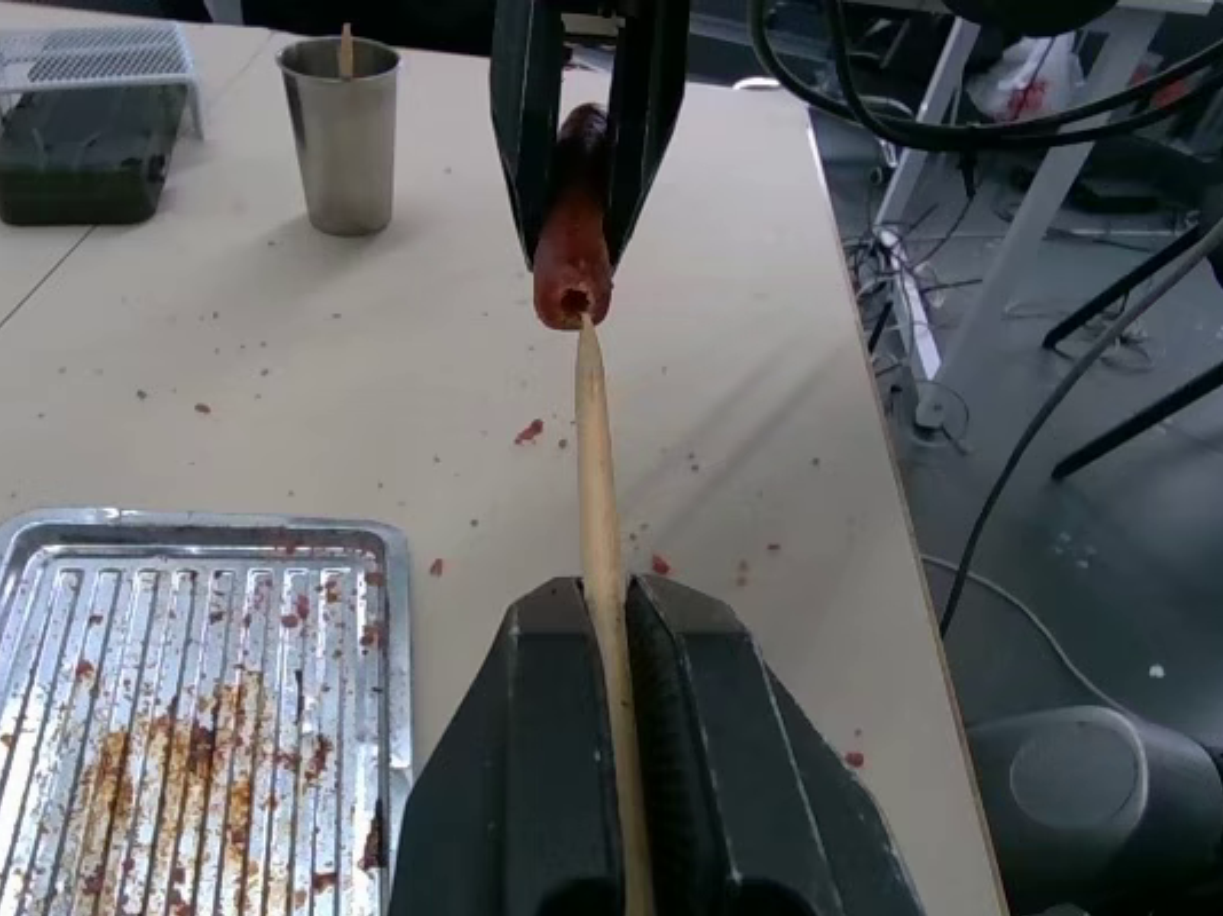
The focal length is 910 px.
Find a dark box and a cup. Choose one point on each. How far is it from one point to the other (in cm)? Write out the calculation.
Dark box: at (85, 149), depth ≈ 47.2 cm
Cup: at (340, 136), depth ≈ 45.0 cm
Offset across the image ≈ 13.6 cm
Depth offset = 47.2 - 45.0 = 2.2 cm
Distance = √(offset across the image² + depth offset²) = √(13.6² + 2.2²) = 13.8 cm
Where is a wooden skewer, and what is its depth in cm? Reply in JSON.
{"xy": [598, 504], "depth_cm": 11.1}
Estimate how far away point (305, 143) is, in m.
0.459
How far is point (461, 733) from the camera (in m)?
0.073
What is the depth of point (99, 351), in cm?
40.2
